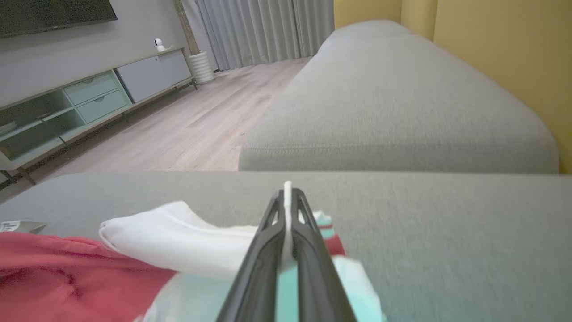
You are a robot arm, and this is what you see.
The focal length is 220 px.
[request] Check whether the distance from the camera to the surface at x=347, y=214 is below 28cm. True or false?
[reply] True.
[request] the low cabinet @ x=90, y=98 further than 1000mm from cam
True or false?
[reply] True.
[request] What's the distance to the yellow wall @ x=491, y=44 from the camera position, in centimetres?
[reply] About 52.4cm.
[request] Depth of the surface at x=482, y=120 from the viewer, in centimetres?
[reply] About 33.6cm.
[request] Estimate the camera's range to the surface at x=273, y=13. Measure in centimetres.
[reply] About 295.8cm.
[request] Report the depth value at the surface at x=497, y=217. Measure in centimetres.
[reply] About 16.7cm.
